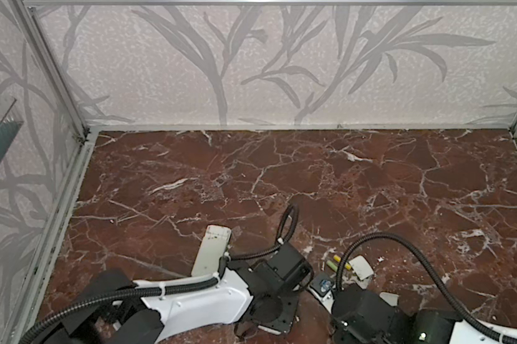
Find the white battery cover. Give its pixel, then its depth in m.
(360, 265), 0.985 m
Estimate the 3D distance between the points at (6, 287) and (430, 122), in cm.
111.5
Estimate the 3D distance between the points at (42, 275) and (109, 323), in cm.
58.4
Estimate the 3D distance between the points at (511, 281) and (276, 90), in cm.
70.6
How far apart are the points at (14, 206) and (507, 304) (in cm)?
106.2
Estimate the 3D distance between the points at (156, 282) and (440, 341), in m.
0.354
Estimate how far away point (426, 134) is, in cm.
124.5
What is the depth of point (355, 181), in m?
1.142
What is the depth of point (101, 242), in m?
1.026
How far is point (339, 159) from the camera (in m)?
1.188
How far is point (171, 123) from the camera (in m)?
1.284
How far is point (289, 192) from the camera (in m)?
1.113
